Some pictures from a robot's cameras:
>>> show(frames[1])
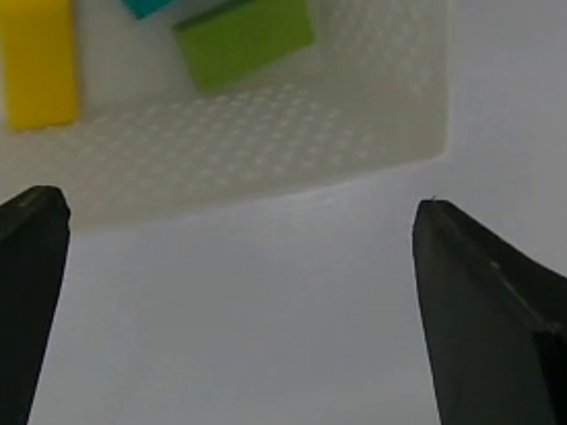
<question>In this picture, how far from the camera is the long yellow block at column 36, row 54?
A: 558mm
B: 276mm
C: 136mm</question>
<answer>B</answer>
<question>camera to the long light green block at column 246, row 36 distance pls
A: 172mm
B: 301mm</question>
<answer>B</answer>
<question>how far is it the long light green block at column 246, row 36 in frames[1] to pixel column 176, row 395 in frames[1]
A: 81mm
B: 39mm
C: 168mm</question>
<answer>C</answer>
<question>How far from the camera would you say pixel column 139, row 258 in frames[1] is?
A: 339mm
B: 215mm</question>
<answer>A</answer>
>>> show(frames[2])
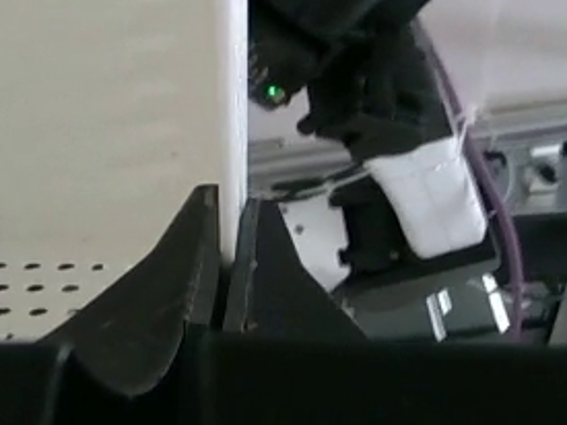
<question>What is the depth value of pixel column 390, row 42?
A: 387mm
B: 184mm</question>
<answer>A</answer>
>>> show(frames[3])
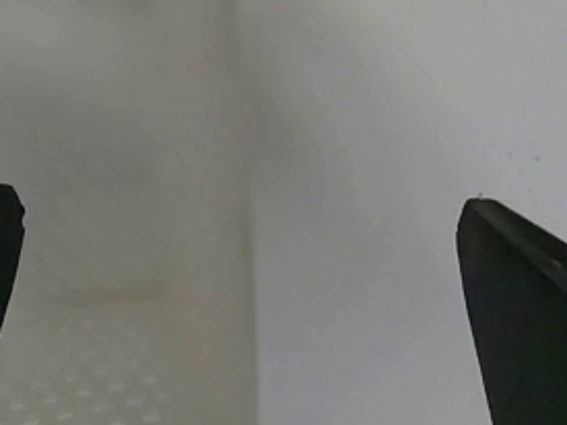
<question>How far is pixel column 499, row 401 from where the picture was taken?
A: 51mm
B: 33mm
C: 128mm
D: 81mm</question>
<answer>C</answer>
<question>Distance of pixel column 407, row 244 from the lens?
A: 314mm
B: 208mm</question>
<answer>A</answer>
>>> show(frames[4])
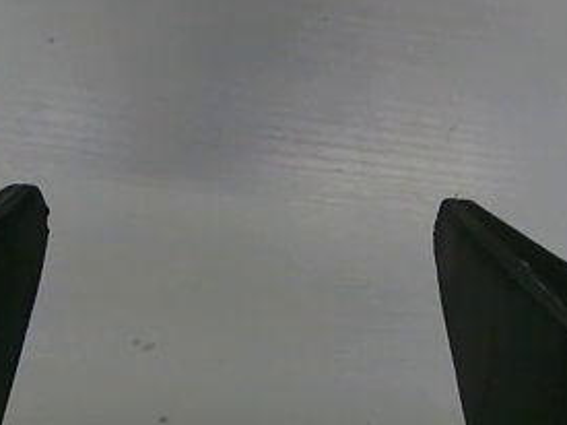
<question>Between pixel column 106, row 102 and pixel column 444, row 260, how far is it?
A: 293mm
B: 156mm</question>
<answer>B</answer>
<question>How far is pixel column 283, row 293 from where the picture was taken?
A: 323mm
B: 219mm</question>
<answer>A</answer>
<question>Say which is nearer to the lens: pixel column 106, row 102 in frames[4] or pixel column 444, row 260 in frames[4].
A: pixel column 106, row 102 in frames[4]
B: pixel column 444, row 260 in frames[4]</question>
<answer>B</answer>
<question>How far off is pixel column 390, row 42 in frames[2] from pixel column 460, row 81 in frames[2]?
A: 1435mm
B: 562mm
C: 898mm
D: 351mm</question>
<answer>B</answer>
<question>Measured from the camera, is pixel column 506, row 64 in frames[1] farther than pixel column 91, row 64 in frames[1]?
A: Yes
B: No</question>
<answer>A</answer>
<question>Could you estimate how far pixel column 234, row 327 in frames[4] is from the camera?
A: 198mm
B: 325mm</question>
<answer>B</answer>
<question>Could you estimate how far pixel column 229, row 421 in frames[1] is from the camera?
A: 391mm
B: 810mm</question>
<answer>A</answer>
